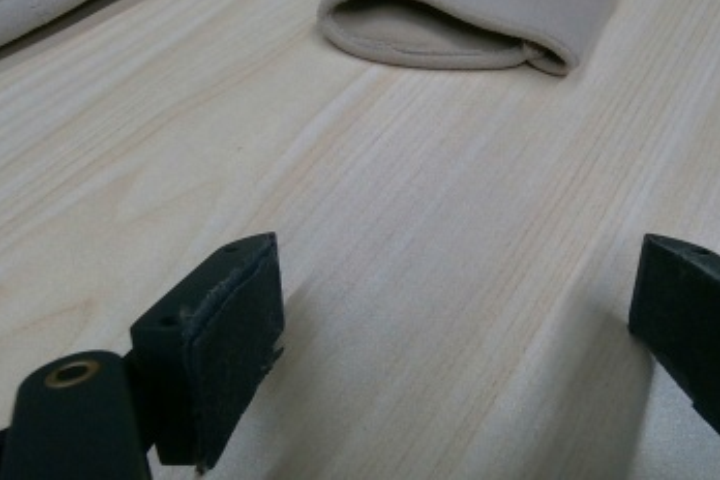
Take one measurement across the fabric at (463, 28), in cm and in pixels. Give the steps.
True size ≈ 9.2 cm
Endpoints: (321, 28), (598, 28)
Size in pixels = 598 − 321 = 277 px
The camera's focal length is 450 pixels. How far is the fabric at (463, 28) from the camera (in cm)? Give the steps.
Depth = focal length × true size / size in pixels = 450 × 9.2 / 277 = 14.9 cm
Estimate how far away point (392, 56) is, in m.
0.142
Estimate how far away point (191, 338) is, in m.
0.060
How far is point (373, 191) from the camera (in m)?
0.121
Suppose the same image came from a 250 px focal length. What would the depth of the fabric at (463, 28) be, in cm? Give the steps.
Depth = focal length × true size / size in pixels = 250 × 9.2 / 277 = 8.3 cm
